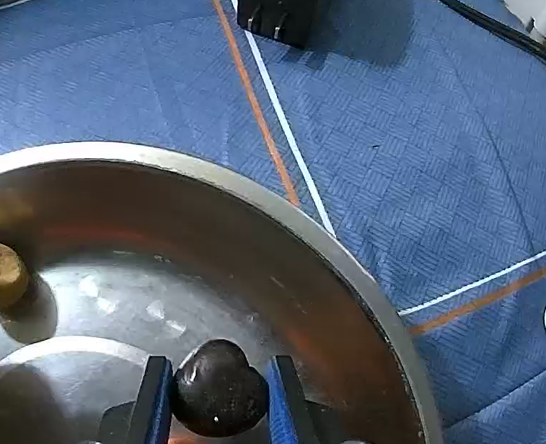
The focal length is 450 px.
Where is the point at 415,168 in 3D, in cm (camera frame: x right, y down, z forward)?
(6.3, -2.4, 18.9)

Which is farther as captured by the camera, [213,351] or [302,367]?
[302,367]

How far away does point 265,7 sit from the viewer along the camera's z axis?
0.632 feet

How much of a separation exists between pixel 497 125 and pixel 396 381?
5.94 inches

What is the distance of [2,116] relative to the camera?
0.575 feet

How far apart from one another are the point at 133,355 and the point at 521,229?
0.18 m

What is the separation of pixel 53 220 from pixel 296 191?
9.4cm

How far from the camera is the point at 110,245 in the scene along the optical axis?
0.15 metres

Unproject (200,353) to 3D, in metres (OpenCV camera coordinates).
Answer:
(-0.019, 0.035, 0.113)

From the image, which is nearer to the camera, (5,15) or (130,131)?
(130,131)

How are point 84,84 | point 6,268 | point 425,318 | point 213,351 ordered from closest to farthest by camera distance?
1. point 213,351
2. point 6,268
3. point 425,318
4. point 84,84

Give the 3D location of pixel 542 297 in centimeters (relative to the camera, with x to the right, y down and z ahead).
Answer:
(12.4, 3.1, 17.4)

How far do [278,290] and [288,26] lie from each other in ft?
0.42

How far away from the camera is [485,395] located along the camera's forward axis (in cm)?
15.5

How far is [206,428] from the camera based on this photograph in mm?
106

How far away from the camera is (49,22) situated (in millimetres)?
203

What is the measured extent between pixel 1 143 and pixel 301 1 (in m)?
0.15

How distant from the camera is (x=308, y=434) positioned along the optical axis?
8.4 cm

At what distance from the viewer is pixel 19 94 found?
0.18 metres

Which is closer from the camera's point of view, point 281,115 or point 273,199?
point 273,199

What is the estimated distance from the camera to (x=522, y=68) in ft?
0.75

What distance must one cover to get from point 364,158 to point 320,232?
6.5 centimetres

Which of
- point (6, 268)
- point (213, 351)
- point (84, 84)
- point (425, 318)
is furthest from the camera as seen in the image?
point (84, 84)
